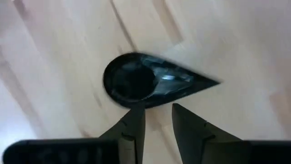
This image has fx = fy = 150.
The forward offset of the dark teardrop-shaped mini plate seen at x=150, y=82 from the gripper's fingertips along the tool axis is 3.2cm.
